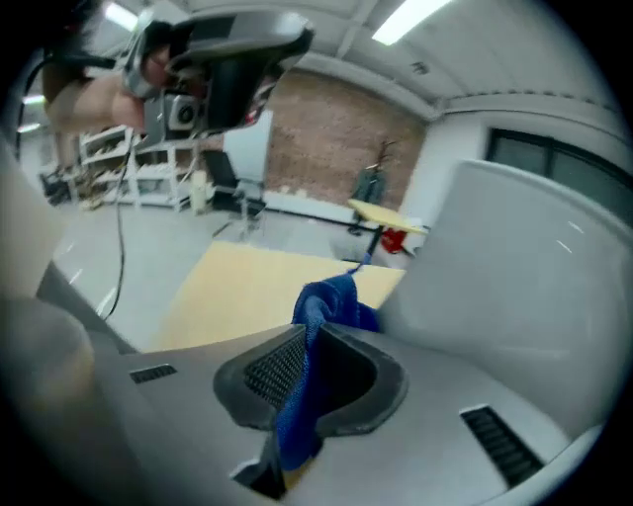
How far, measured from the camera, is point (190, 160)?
6.570 feet

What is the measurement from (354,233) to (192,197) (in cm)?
272.0

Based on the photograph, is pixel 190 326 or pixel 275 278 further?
pixel 275 278

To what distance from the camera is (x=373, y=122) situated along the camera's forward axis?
1922 millimetres

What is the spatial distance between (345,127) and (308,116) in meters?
0.62

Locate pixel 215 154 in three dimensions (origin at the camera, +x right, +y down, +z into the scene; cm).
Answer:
(-99.3, -97.1, 119.2)

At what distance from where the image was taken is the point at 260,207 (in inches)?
60.99

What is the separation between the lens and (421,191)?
7.287ft

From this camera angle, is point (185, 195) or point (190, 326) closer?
point (190, 326)

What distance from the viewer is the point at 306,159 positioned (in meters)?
2.23

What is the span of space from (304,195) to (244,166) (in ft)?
3.72

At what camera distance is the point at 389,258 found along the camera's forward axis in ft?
7.28

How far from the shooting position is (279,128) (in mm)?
1920

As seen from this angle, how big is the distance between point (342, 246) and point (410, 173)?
2.04m

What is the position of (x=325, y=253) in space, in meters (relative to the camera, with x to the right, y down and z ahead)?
(0.152, 0.030, 1.898)

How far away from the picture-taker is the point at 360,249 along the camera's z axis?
7.298 ft

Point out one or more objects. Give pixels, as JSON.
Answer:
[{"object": "blue cloth", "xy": [301, 390]}]

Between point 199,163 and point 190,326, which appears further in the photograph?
point 199,163
